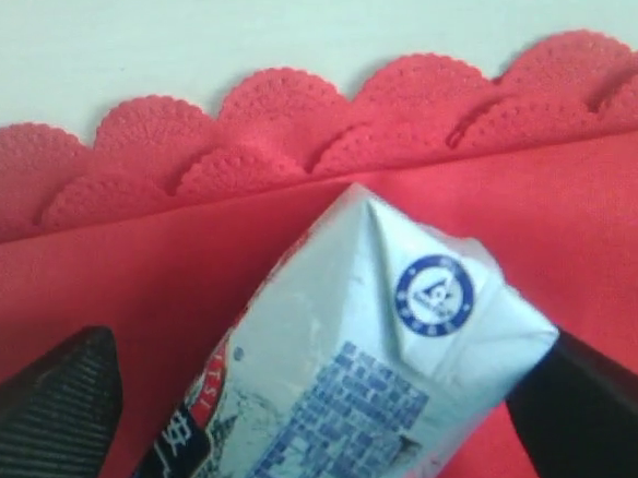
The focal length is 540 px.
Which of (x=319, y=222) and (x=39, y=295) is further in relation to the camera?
(x=39, y=295)

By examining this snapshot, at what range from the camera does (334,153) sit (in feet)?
0.450

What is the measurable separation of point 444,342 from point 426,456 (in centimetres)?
2.2

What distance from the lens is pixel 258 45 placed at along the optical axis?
0.448 feet

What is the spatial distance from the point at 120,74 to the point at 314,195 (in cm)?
6.0

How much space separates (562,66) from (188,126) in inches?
3.78

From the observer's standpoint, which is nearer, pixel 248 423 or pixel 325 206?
pixel 248 423

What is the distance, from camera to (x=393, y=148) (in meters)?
0.138

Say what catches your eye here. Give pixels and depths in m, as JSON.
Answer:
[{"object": "milk carton", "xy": [363, 374], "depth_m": 0.097}]

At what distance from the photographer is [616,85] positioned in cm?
13.6

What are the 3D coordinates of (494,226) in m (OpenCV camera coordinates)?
(0.044, -0.003, 0.138)

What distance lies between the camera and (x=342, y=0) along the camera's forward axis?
0.442 ft

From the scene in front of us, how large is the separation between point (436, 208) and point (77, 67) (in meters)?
0.100

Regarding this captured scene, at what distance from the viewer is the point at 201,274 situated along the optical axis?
0.461 ft

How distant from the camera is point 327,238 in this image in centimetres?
10.0

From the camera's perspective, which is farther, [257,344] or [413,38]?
[413,38]

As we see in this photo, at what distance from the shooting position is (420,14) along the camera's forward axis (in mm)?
135

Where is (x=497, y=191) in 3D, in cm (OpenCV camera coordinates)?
(4.5, -1.2, 13.7)
